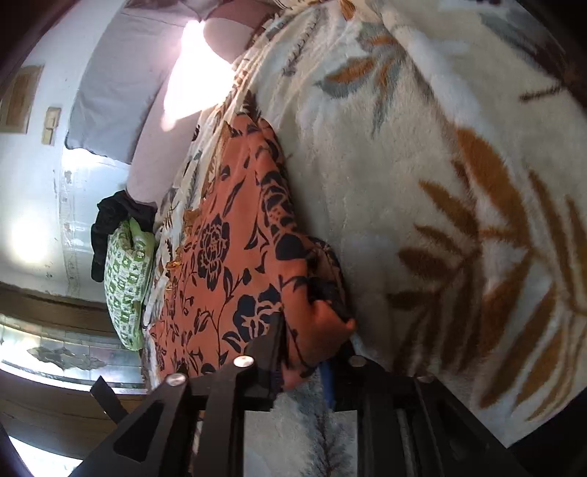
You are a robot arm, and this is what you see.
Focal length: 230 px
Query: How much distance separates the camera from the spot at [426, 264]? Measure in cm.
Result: About 8.6 cm
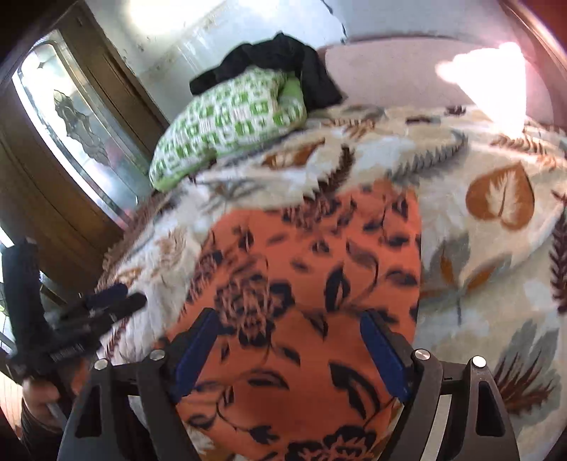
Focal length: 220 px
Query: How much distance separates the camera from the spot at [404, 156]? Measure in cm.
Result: About 28.4 cm
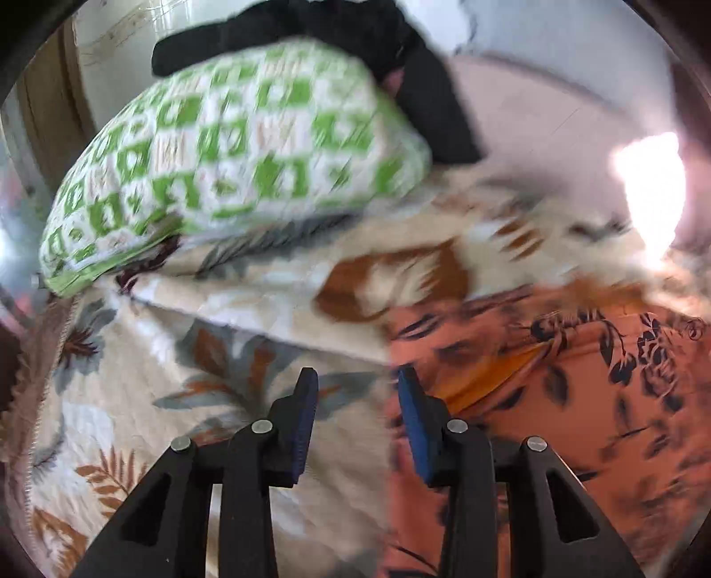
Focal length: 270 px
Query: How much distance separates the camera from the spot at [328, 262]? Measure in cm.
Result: About 23.3 cm
